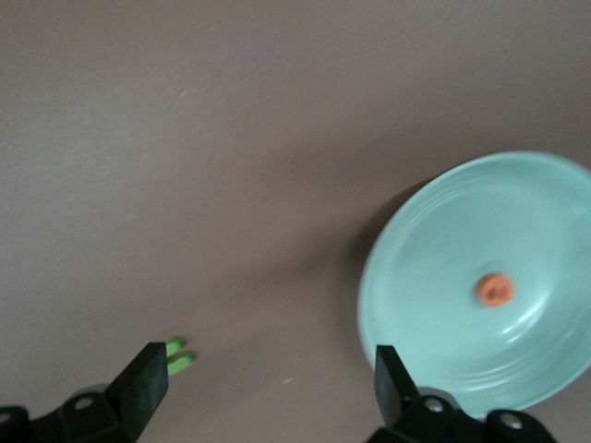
Need the left-right offset of the green plate located at <444, 277> wrt the fingertips.
Options: right: 12 centimeters | left: 12 centimeters

right: 12 centimeters

What's the distance to the green plate located at <444, 277> from the camera position?
Options: 12 centimeters | 8 centimeters | 26 centimeters | 18 centimeters

26 centimeters

